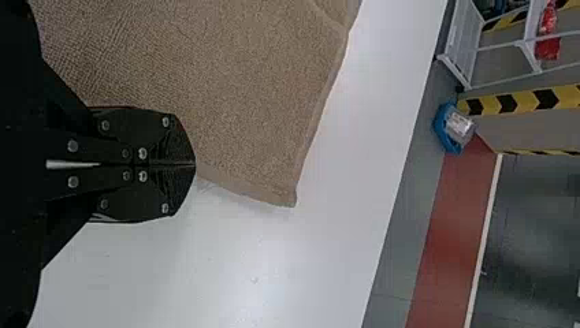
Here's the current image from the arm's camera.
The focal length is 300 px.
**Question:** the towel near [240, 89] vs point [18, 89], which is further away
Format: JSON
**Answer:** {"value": "towel near [240, 89]"}

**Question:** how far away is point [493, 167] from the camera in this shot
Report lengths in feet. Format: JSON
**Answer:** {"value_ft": 8.3}

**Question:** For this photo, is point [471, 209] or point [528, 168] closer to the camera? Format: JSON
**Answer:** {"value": "point [471, 209]"}

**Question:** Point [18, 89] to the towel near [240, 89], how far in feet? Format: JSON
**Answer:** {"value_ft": 0.5}

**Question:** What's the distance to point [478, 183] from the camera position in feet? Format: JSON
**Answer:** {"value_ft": 7.7}

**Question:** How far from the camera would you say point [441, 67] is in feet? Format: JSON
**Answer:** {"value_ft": 6.4}

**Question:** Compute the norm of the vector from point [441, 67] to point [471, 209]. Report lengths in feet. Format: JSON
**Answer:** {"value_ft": 3.7}

